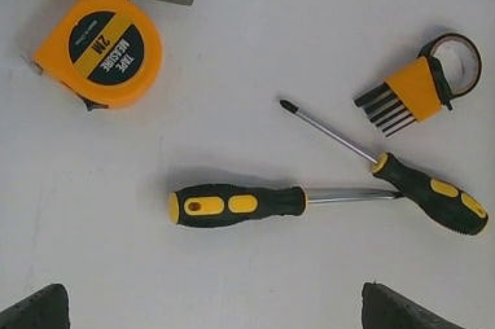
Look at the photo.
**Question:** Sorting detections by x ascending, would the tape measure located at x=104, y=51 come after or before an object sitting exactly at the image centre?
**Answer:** before

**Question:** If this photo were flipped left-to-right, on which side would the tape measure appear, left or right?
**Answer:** right

